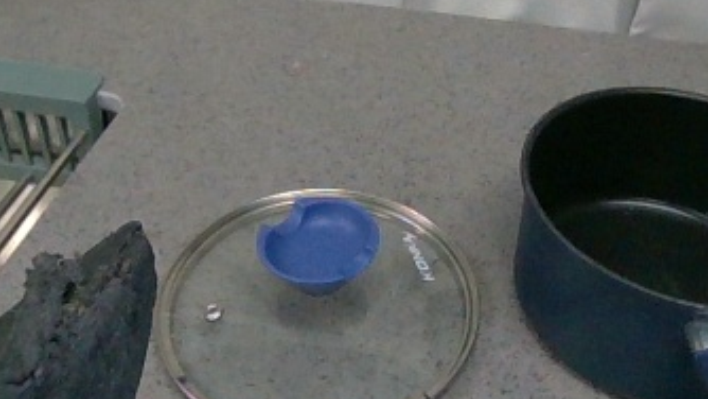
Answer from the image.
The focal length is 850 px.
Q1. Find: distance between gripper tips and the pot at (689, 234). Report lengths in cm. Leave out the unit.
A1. 44

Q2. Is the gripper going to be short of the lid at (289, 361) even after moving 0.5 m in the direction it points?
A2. no

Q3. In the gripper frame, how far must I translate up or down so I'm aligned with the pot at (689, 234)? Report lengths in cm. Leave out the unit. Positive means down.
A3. 26

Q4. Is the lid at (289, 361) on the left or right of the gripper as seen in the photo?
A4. left

